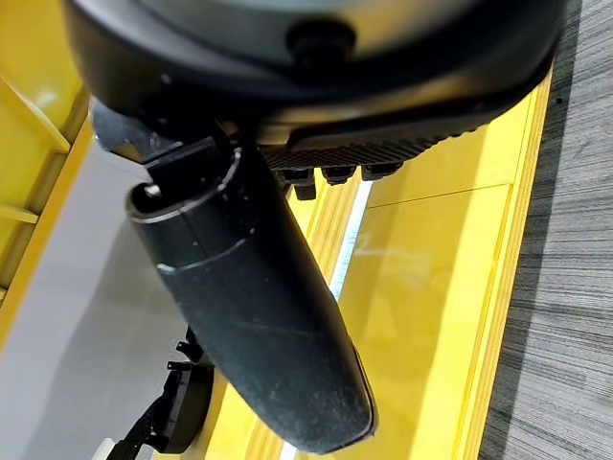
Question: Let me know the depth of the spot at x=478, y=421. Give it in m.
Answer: 0.440 m from the camera.

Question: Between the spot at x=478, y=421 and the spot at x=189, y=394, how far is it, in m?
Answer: It's about 0.456 m.

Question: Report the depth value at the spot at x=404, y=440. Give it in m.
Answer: Its depth is about 0.498 m.

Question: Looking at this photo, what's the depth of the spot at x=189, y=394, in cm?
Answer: The depth is 47.3 cm.

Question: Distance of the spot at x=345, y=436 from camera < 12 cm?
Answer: Yes.

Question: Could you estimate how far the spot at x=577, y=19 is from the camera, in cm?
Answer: The spot at x=577, y=19 sits about 65.9 cm away.

